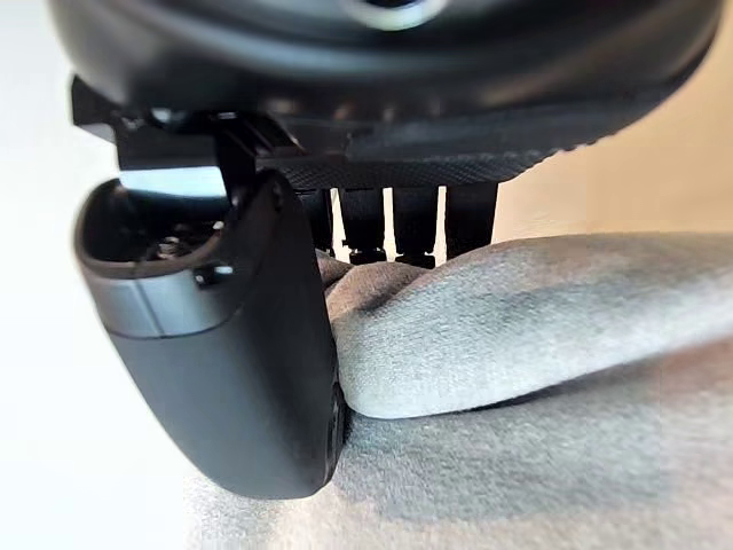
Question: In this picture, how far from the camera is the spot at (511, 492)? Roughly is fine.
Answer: 7 cm

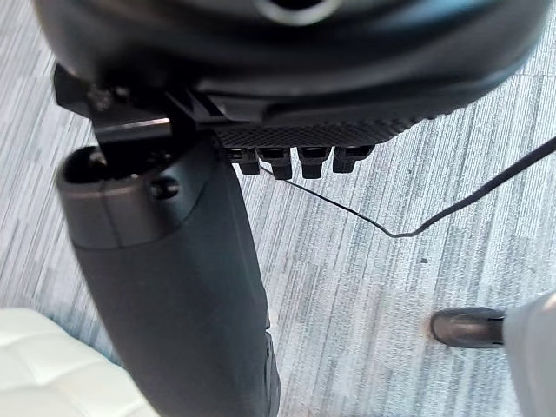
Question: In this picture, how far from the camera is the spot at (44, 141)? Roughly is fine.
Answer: 100 cm

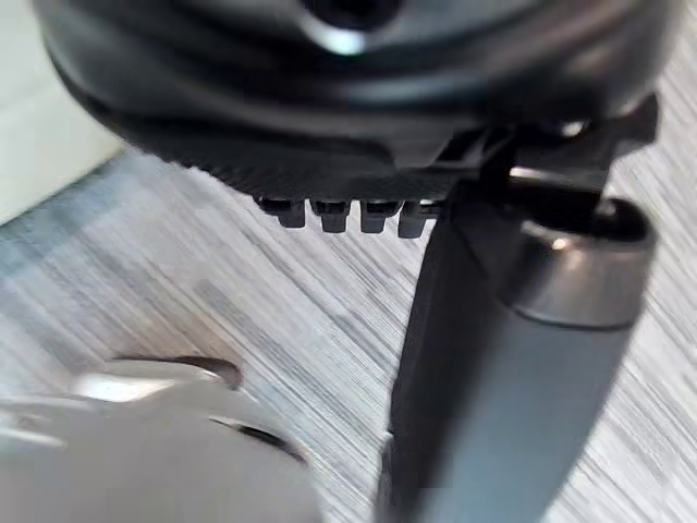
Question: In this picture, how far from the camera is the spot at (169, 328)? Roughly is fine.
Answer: 54 cm

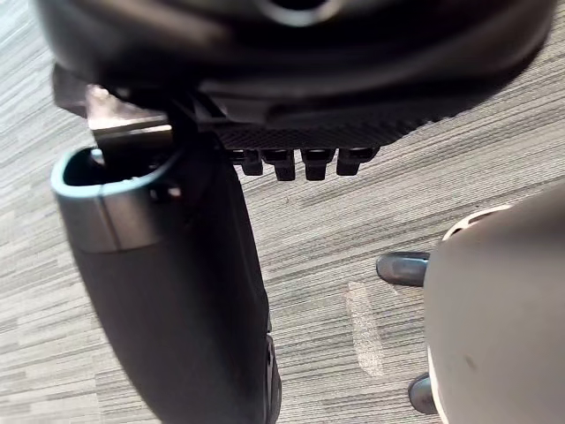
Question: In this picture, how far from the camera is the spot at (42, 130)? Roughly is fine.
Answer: 94 cm

